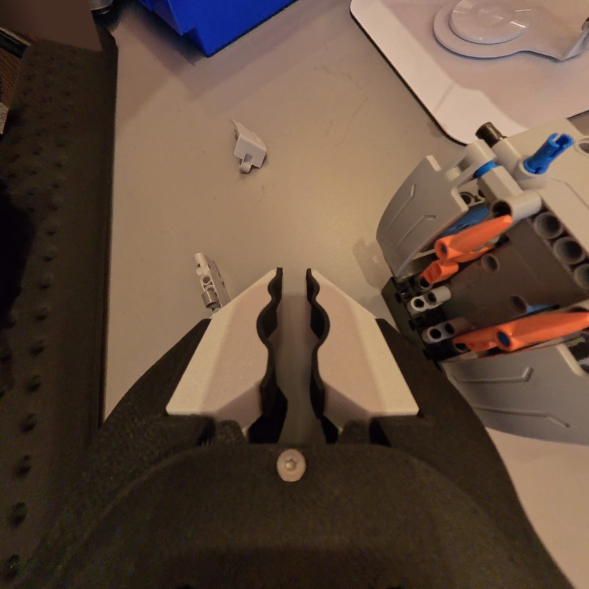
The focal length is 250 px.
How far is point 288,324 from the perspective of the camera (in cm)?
16.2

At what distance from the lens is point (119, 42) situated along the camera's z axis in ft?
0.922

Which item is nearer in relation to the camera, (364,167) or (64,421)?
(64,421)

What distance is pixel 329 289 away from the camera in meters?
0.112

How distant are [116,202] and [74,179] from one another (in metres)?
0.030

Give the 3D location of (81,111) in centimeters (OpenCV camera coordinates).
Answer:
(-19.2, -16.5, 22.2)

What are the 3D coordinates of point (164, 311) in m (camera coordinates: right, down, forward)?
(-0.092, 0.012, 0.175)

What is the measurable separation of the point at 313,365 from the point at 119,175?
0.251 m

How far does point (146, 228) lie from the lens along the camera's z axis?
0.652 ft

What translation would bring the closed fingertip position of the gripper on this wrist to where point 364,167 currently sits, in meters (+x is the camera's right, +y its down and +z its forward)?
(0.054, -0.083, 0.039)

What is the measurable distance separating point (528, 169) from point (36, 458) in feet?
0.815

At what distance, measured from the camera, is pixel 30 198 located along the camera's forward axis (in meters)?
0.193

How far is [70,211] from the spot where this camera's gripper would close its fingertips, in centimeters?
18.1

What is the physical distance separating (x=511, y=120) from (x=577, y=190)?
179 mm

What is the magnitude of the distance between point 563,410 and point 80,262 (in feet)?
0.837

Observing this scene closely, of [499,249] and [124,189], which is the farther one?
[124,189]

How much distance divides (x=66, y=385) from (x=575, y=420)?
22.6cm

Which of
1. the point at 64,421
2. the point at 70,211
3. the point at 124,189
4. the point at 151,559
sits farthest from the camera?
the point at 124,189

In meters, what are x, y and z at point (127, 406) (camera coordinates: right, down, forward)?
(-0.043, 0.029, 0.064)

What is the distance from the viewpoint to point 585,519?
116 mm

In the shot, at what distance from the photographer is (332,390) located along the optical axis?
69 mm

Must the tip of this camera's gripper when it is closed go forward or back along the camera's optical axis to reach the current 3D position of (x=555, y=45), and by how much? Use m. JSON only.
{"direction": "forward", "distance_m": 0.040}

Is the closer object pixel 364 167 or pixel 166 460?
pixel 166 460

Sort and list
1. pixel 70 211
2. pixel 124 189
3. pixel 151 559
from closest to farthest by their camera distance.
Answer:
pixel 151 559 → pixel 70 211 → pixel 124 189

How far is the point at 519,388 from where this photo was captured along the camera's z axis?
7.2 centimetres

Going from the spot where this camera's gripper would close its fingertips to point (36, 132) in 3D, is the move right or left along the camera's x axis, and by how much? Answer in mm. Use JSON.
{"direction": "left", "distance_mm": 226}

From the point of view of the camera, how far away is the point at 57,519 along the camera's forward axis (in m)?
0.127
